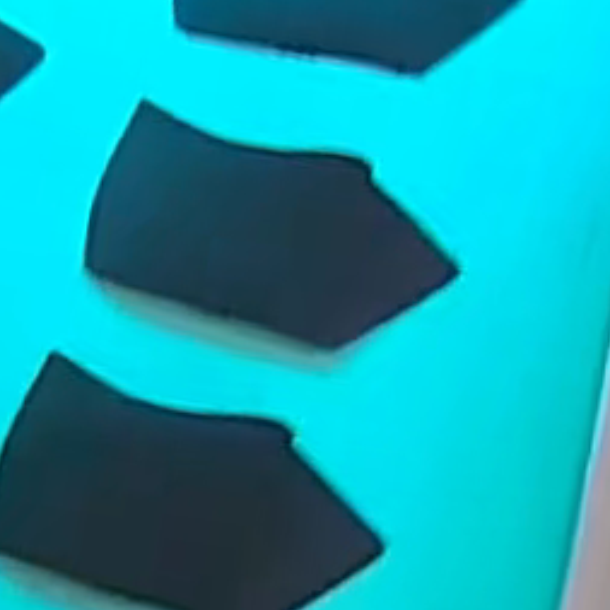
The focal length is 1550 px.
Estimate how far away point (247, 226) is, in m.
0.588
